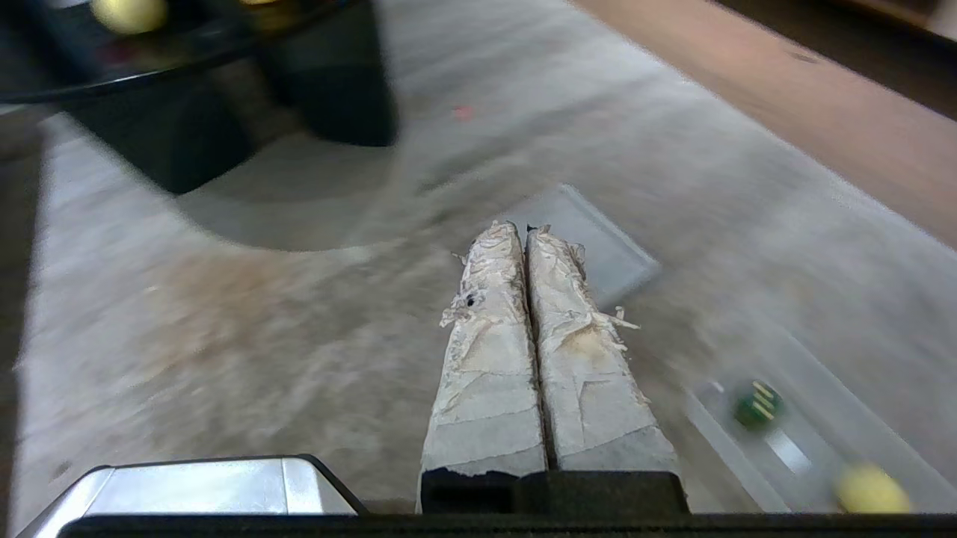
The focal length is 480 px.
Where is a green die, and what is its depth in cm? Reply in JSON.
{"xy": [757, 405], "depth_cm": 64.0}
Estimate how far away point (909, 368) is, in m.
0.658
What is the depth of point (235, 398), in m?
0.807
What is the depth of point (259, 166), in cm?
115.5
